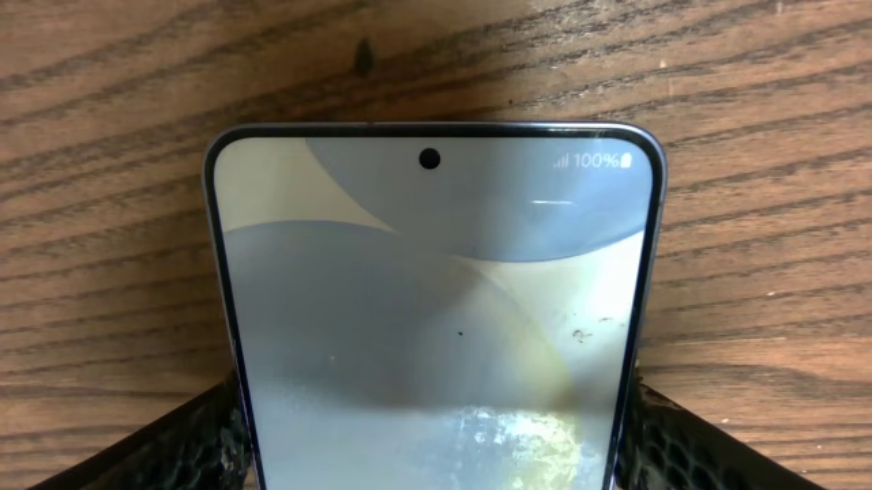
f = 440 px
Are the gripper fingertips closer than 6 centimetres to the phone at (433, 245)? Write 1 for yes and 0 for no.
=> 1
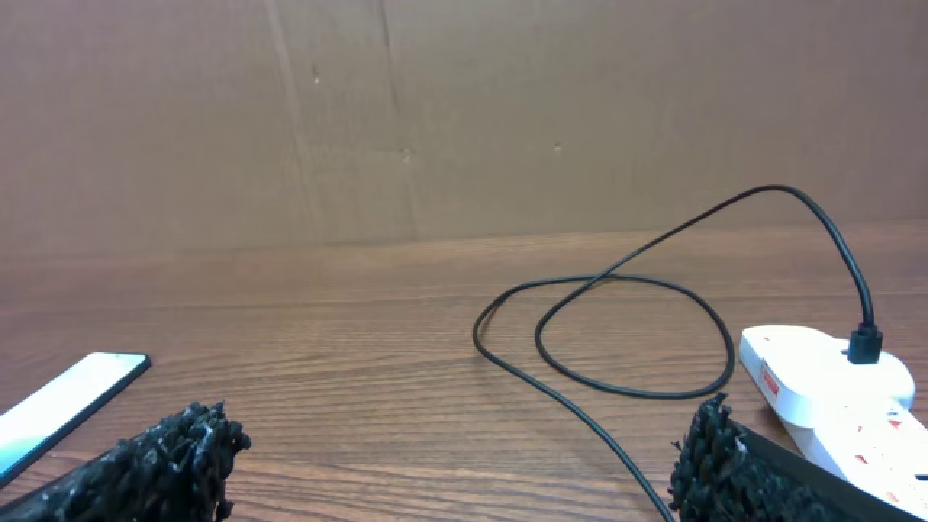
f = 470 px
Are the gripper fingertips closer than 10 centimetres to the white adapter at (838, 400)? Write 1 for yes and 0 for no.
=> 0
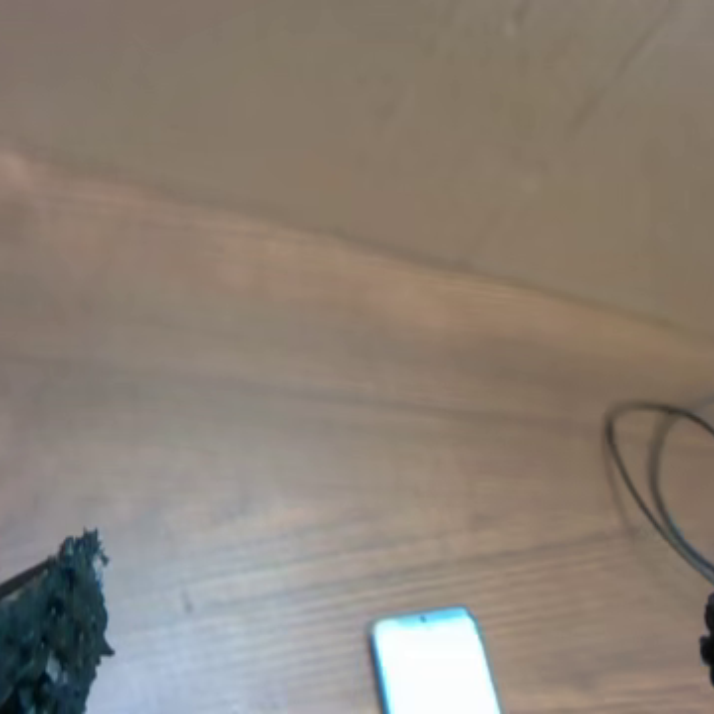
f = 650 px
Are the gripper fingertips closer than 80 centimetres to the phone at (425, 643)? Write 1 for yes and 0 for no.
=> 1
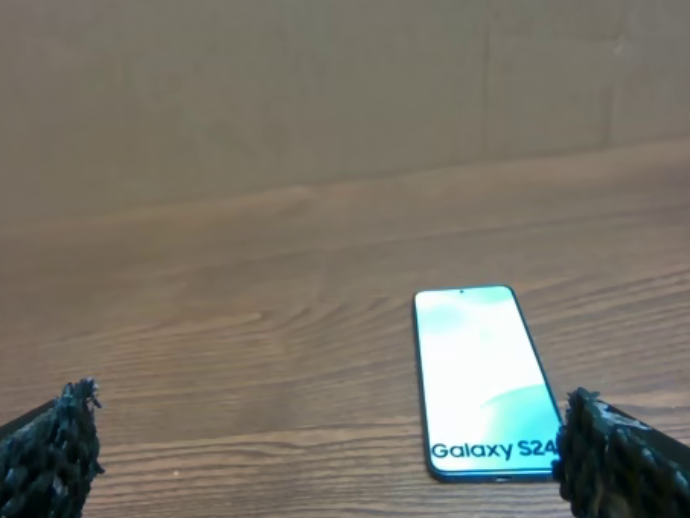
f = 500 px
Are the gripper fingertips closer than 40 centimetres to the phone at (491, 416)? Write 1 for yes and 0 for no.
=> 1
